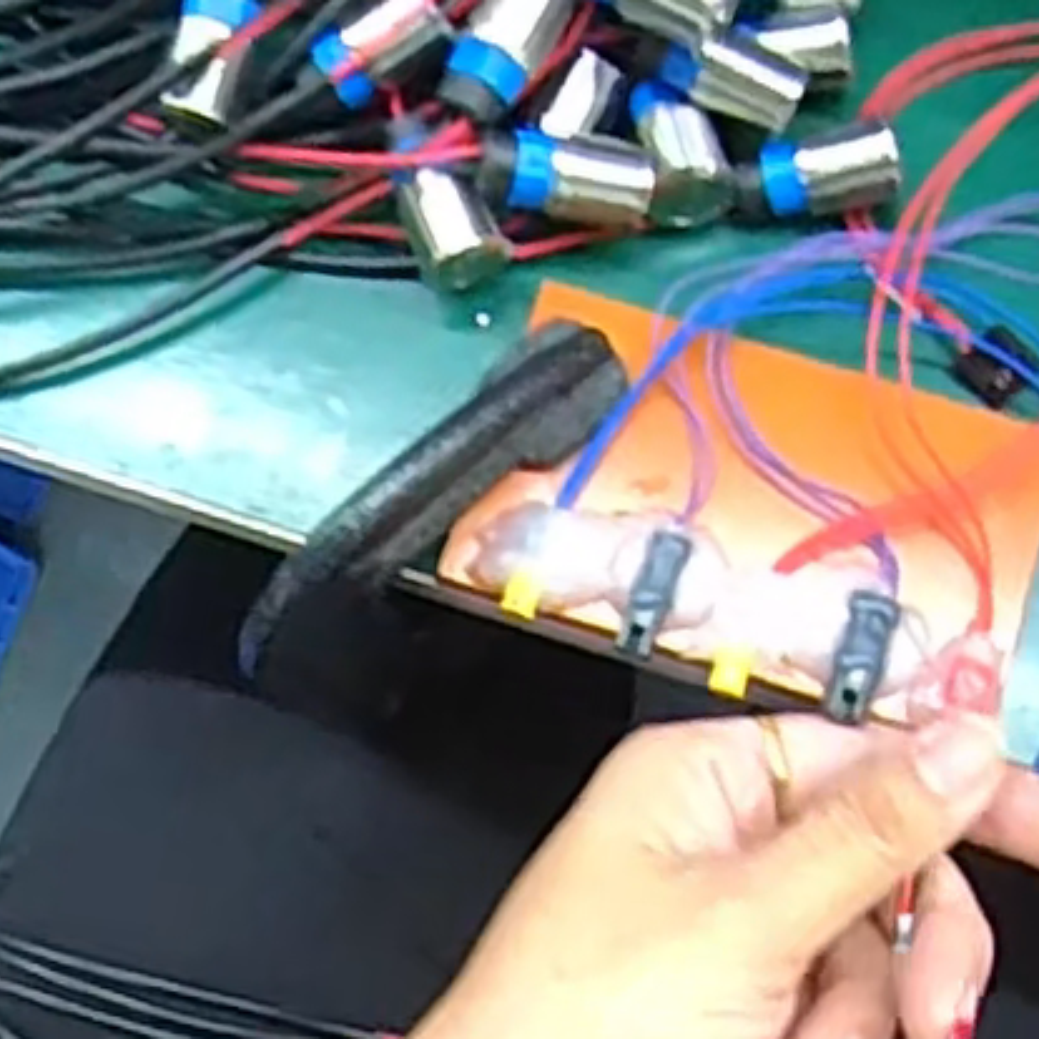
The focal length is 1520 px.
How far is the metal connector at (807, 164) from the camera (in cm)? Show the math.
Edge pixels: (736, 188), (901, 160)
Actual size: about 3.7 cm
Size in the image = sqrt((901 - 736)^2 + (188 - 160)^2) = 167 px
Depth = focal length * actual size / size in the image = 1520 * 3.7 / 167 = 33.7 cm
